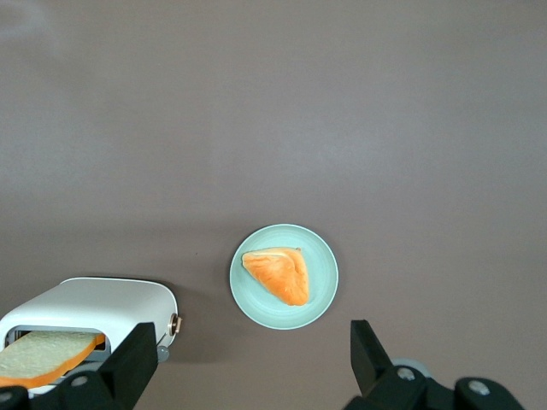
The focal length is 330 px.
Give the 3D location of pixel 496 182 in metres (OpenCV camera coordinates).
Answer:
(0.417, -0.045, 0.621)

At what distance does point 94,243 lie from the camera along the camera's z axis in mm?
622

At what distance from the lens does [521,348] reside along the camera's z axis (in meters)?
0.649

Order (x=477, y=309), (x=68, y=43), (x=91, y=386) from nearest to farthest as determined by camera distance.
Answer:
(x=91, y=386) → (x=68, y=43) → (x=477, y=309)

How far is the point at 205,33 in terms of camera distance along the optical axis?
0.592 m

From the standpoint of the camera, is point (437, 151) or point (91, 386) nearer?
point (91, 386)

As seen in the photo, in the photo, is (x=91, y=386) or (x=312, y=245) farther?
(x=312, y=245)

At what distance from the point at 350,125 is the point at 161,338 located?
499 mm

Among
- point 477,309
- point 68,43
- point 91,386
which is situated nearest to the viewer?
point 91,386

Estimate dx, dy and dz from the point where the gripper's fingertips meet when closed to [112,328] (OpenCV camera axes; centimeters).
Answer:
(-22.8, 12.4, 31.7)

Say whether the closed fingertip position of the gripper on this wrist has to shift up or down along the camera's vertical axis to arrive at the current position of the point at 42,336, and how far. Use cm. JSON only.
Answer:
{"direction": "down", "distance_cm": 13.9}

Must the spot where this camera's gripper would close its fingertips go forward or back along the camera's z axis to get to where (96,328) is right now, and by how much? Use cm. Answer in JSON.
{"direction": "forward", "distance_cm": 31.5}

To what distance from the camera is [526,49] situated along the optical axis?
0.603 m

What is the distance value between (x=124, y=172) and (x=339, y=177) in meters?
0.402

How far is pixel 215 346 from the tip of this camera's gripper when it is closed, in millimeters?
547

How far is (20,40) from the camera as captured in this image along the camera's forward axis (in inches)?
23.20

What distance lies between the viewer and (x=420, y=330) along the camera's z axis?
25.34 inches

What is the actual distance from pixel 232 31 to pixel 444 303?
0.654 meters

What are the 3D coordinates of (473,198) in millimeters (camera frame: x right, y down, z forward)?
(375, -14, 623)

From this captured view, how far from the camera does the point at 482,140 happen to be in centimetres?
61.4

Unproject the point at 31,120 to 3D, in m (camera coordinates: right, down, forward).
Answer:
(-0.453, -0.157, 0.601)

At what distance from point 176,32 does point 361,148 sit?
15.65 inches

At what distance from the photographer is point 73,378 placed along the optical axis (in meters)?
0.094

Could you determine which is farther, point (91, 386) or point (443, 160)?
point (443, 160)

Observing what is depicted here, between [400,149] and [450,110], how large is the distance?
11.8 cm

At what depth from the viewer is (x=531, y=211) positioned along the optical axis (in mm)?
627

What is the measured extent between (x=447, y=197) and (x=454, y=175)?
0.044 metres
